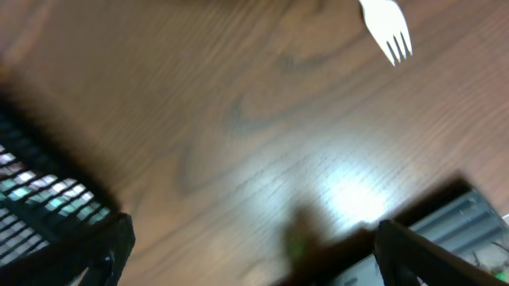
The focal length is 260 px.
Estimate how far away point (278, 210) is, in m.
0.276
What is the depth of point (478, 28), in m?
0.204
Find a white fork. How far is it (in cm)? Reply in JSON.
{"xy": [384, 18], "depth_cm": 20.9}
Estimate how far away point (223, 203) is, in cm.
28.4
